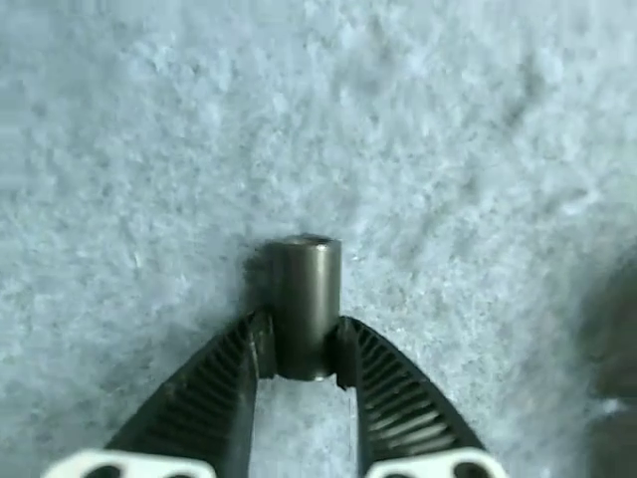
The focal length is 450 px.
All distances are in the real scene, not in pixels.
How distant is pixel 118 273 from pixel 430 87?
9.6cm

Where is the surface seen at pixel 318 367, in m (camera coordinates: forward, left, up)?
(0.113, 0.003, -0.032)

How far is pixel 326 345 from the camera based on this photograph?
0.113m

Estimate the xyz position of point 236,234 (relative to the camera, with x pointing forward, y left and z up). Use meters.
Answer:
(0.120, 0.025, 0.001)

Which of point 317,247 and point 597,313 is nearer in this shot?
point 317,247

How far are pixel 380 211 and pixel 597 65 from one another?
0.073 meters

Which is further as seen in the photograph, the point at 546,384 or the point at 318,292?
the point at 546,384

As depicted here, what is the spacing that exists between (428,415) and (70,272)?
95 mm

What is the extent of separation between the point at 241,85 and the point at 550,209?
92 millimetres

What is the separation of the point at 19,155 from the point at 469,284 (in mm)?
123

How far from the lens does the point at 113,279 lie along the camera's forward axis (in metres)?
0.118

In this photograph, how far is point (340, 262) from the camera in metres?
0.114

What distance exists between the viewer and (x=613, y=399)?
14.0cm

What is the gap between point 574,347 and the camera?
0.136 m

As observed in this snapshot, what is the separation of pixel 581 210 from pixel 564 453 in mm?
76

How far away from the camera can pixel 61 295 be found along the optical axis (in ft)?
0.385

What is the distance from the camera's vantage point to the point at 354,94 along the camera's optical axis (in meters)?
0.119

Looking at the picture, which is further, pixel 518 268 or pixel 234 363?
pixel 518 268

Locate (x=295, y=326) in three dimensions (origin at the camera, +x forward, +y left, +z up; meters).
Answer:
(0.110, 0.009, -0.021)

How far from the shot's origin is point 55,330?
118 mm

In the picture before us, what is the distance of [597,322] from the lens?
0.136m
